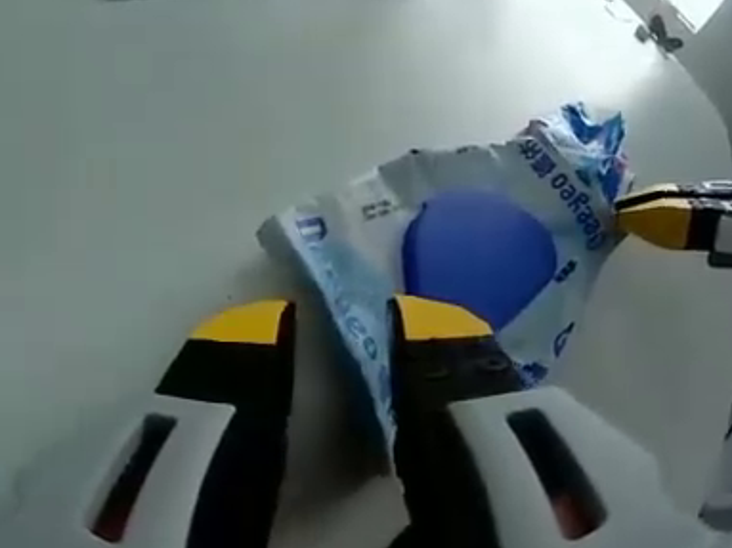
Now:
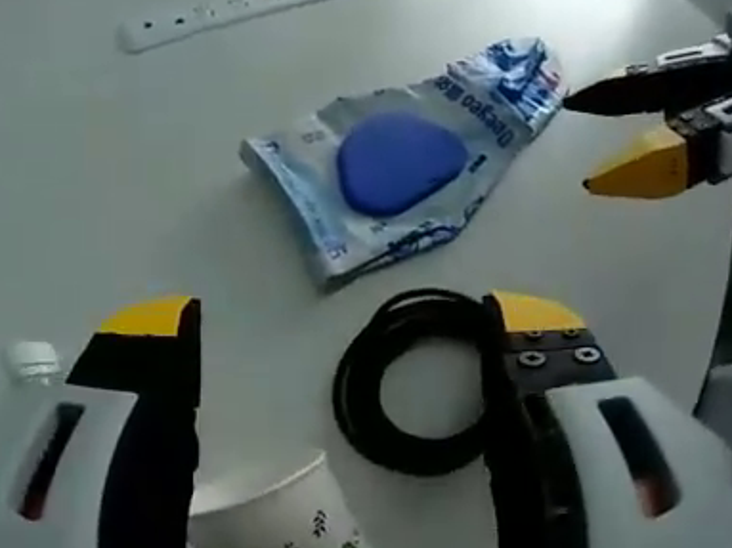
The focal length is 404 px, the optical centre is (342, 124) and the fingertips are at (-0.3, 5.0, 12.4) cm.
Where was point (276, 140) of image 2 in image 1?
[322, 214]
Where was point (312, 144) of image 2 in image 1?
[373, 221]
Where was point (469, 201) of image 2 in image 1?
[559, 328]
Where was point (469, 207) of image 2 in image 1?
[559, 337]
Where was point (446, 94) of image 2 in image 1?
[533, 166]
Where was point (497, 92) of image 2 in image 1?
[595, 178]
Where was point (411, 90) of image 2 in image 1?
[495, 153]
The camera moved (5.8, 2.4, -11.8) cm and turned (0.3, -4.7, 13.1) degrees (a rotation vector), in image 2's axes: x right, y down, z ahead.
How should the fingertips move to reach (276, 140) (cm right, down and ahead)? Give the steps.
Same point in image 1: (322, 214)
Lens distortion: small
Corrected for the turn = (322, 214) rotated by (-0.3, 4.7, -13.1) degrees = (376, 215)
Disparity in x = 376 - 276 = 100 px
Pixels from centre = 376 - 342 = 34 px
Depth = (focal length × move right - pixels from centre × move ahead) / disparity = (404 × 5.8 - 34 × (-11.8)) / 100 = (2343.2 - (-401.2)) / 100 = 2744.4 / 100 = 27.4 cm
Right of the camera = (x - centre x) × depth / focal length = (276 - 342) × 27.4 / 404 = -4.5 cm
Down from the camera = (y - centre y) × depth / focal length = (140 - 124) × 27.4 / 404 = 1.1 cm
Offset = (right, down, depth) - fingertips = (-4.5, 1.1, 27.4) - (-0.3, 5.0, 12.4) = (-4.2, -3.9, 15.0) cm
Between the fingers? no
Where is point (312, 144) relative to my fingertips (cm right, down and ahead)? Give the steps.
Same point in image 1: (373, 221)
Lens distortion: small
Corrected for the turn = (373, 221) rotated by (-0.3, 4.7, -13.1) degrees = (428, 211)
Disparity in x = 428 - 312 = 116 px
Pixels from centre = 428 - 342 = 86 px
Depth = (focal length × move right - pixels from centre × move ahead) / disparity = (404 × 5.8 - 86 × (-11.8)) / 116 = (2343.2 - (-1014.8)) / 116 = 3358 / 116 = 28.9 cm
Right of the camera = (x - centre x) × depth / focal length = (312 - 342) × 28.9 / 404 = -2.1 cm
Down from the camera = (y - centre y) × depth / focal length = (144 - 124) × 28.9 / 404 = 1.4 cm
Offset = (right, down, depth) - fingertips = (-2.1, 1.4, 28.9) - (-0.3, 5.0, 12.4) = (-1.8, -3.6, 16.5) cm
Between the fingers? no
